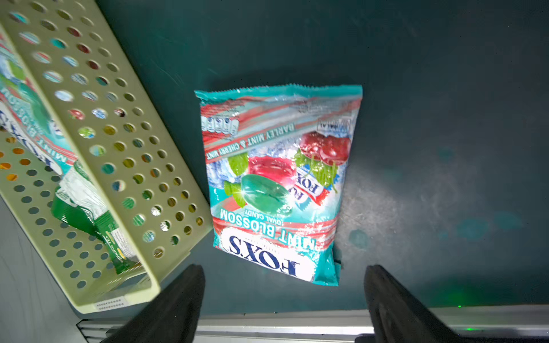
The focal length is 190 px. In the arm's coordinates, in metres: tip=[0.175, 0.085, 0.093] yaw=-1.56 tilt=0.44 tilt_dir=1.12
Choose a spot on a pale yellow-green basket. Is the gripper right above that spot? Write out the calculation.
Pale yellow-green basket: at (151, 185)
Spot straight below the gripper: (311, 218)
Error right in the picture ≈ -0.137 m
Error up in the picture ≈ 0.014 m
Picture right, in the arm's axes = (cos(yaw), sin(yaw)) = (cos(-1.56), sin(-1.56)) = (0.011, -1.000)
Picture up, in the arm's axes = (-sin(yaw), cos(yaw)) = (1.000, 0.011)
Move = error right × picture right + error up × picture up = -0.137 × (0.011, -1.000) + 0.014 × (1.000, 0.011) = (0.012, 0.137) m
Goal = tip + move = (0.175, 0.085) + (0.012, 0.137) = (0.187, 0.222) m
Length of the move = √(0.012² + 0.137²) = 0.138 m
Lined up (within 0.02 m)? 0.138 ≥ 0.02, so no
